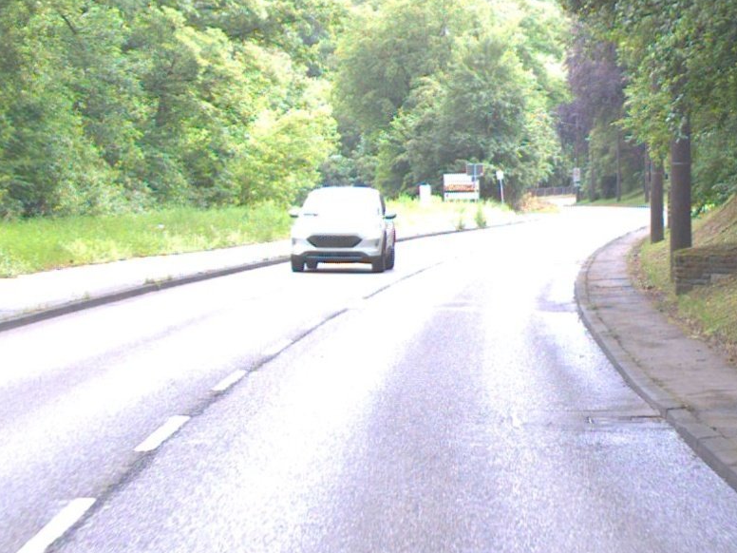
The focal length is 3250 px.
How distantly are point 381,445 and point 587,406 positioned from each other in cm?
419

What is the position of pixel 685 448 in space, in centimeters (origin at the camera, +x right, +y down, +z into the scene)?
(192, 104, 1975)

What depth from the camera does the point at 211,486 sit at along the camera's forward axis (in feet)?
56.2

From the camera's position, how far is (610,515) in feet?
51.4

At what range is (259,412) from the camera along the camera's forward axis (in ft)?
75.7

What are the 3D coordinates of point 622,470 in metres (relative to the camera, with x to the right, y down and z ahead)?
(1.42, 1.08, 18.12)

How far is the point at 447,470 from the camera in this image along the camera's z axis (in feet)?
59.5

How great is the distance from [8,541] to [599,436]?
7.24 metres

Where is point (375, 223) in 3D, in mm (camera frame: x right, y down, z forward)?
(146, -1044, 64367)

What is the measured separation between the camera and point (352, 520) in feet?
50.0

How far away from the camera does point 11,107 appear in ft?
245

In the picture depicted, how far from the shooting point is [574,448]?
19.6 metres

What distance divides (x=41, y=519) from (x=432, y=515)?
1880 millimetres

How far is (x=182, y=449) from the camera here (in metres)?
19.3

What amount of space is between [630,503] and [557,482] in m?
1.24

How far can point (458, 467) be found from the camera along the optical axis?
1855 centimetres
